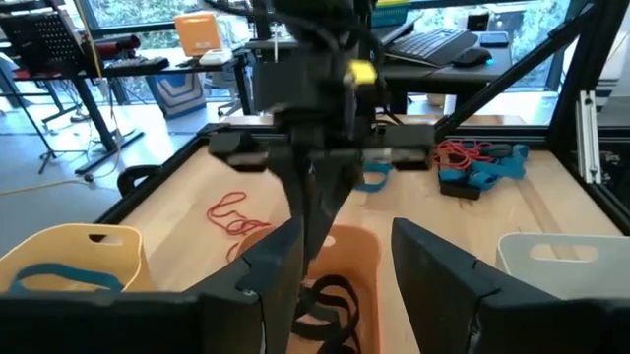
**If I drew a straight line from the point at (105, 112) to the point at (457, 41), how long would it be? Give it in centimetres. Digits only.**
312

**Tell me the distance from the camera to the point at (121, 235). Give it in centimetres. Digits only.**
37

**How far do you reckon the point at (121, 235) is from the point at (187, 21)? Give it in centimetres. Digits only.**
199

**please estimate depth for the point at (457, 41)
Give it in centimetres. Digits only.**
102

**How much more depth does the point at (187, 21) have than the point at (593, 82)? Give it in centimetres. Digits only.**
144

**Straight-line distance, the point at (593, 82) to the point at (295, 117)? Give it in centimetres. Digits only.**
55

